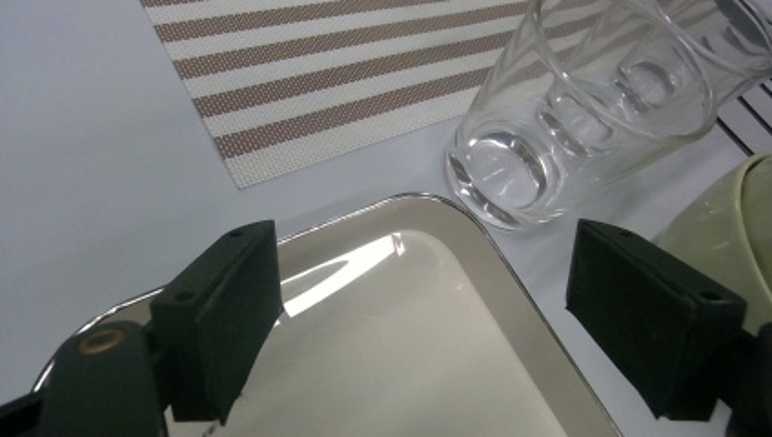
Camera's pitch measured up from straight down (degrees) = 31
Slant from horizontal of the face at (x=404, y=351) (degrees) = 1
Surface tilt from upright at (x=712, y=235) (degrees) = 17
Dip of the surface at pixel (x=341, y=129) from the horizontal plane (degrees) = 0
